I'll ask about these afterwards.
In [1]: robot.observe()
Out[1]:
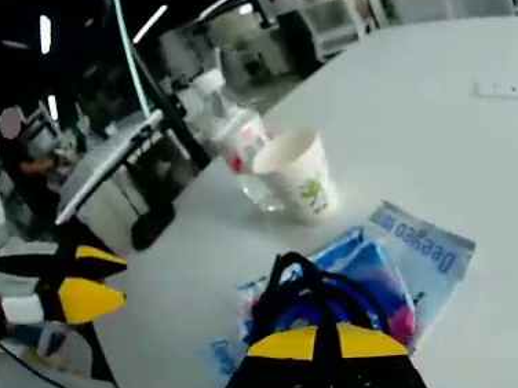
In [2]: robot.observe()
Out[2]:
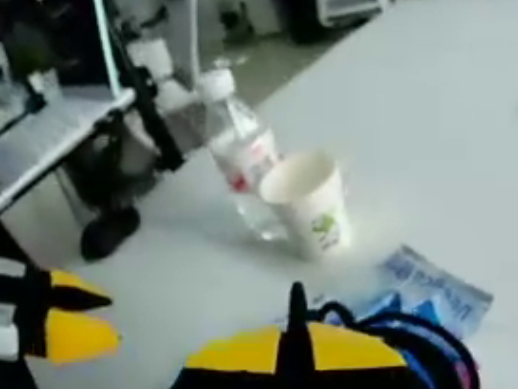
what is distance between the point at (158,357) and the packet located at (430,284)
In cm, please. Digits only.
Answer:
24.2
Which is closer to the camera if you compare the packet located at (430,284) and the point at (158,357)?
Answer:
packet located at (430,284)
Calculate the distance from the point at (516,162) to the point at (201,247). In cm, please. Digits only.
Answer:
35.5
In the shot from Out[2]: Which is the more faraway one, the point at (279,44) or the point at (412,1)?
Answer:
point at (279,44)
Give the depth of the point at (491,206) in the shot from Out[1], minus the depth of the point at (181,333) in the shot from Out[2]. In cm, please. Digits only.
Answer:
-16.4
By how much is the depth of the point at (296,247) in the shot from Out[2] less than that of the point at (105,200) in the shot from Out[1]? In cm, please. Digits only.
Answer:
113.8
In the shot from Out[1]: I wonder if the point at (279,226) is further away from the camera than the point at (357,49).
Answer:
No.
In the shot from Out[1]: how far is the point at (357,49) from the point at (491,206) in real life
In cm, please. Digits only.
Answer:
75.7
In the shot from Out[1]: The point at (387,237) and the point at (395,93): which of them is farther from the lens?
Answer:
point at (395,93)
